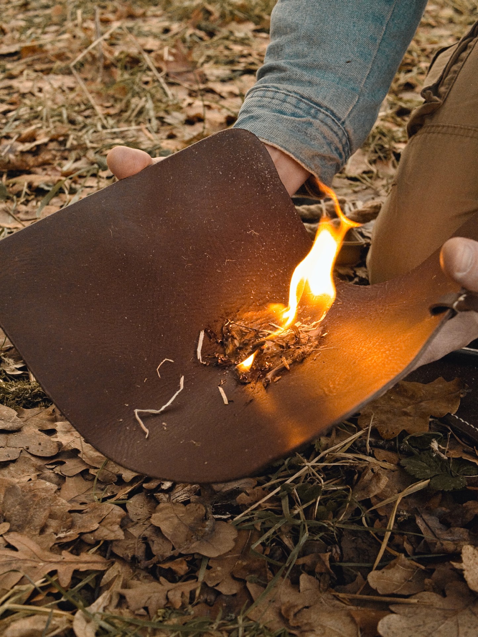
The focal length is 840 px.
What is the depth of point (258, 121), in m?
0.719
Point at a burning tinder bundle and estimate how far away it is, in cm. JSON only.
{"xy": [261, 346], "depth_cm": 61.5}
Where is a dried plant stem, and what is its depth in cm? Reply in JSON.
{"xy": [301, 471], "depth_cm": 62.0}
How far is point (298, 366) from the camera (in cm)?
61.2
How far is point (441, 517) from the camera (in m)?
0.595
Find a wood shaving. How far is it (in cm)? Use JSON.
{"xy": [156, 410], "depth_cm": 59.0}
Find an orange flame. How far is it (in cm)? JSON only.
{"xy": [312, 272], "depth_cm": 65.7}
